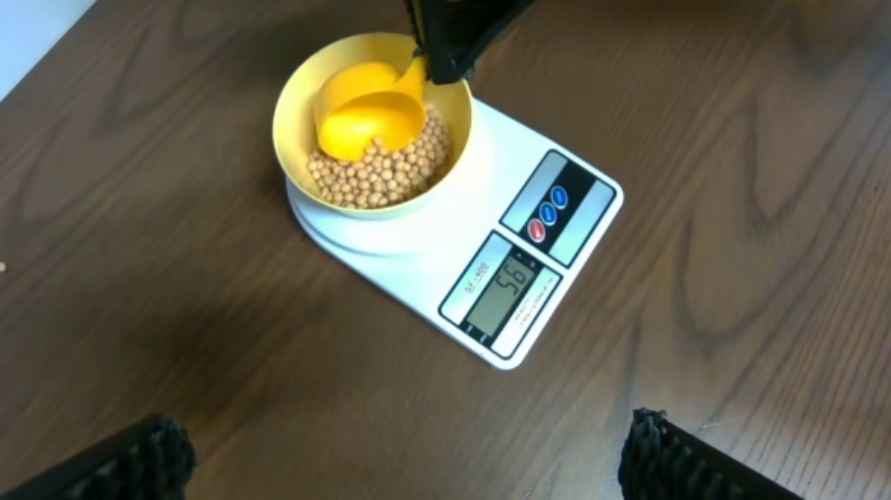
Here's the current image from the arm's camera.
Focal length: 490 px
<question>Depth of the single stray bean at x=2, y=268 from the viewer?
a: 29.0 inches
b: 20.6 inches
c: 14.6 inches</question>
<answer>c</answer>
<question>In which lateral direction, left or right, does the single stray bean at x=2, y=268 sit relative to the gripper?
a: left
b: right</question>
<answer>a</answer>
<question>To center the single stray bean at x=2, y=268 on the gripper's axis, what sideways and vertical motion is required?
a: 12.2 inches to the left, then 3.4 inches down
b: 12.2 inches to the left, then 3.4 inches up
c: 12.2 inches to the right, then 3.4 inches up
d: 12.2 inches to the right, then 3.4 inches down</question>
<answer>a</answer>
